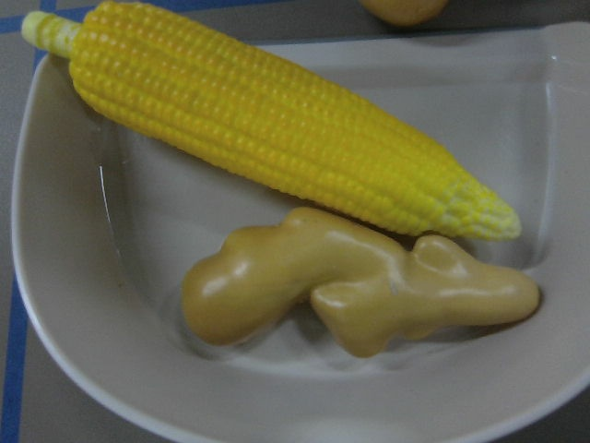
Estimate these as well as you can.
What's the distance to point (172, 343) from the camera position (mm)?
About 171 millimeters.

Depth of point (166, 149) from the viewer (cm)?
About 20.1 centimeters.

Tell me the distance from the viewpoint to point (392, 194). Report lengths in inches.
About 6.1 inches.

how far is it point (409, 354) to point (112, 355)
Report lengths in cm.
About 10.8 centimeters.

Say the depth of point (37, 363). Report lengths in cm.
About 20.3 centimeters.

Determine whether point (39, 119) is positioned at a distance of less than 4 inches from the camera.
No.

